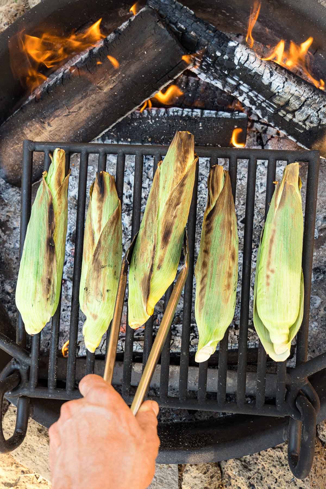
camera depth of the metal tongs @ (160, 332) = 50.4 cm
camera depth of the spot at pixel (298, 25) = 69.9 cm
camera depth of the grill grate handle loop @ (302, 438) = 62.5 cm
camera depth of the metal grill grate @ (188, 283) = 65.6 cm
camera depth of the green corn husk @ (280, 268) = 59.3 cm
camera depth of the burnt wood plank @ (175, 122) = 79.0 cm
